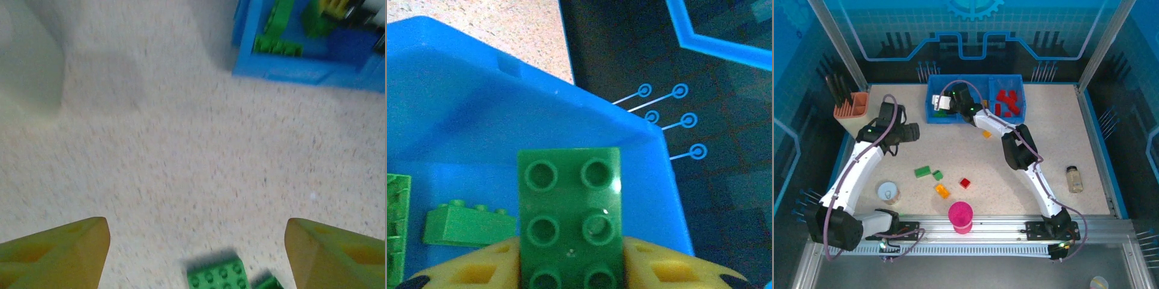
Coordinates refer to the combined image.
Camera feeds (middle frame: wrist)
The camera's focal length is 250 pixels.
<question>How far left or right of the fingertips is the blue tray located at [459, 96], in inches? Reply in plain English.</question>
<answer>The sideways correction needed to align the end effector with the blue tray located at [459, 96] is 1.7in left.</answer>
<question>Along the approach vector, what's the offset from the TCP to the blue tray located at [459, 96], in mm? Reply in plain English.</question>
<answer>Looking down the gripper's axis, the fingertips are behind the blue tray located at [459, 96] by 27mm.</answer>
